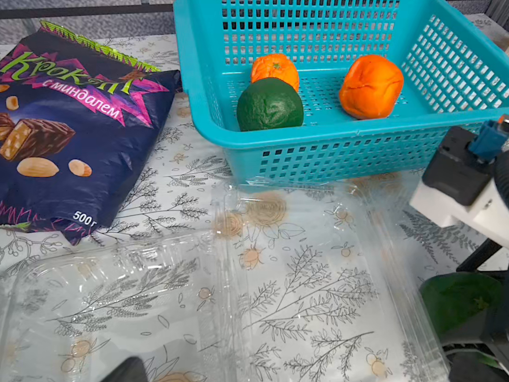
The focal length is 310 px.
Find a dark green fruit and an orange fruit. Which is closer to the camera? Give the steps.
Dark green fruit: pixel (269, 105), depth ≈ 30.3 cm
Orange fruit: pixel (374, 79), depth ≈ 35.6 cm
Depths: 30.3 < 35.6
Closer: dark green fruit
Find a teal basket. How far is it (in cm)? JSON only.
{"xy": [325, 22], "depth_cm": 41.9}
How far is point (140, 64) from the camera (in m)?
0.36
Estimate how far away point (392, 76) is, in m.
0.36
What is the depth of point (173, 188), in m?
0.31
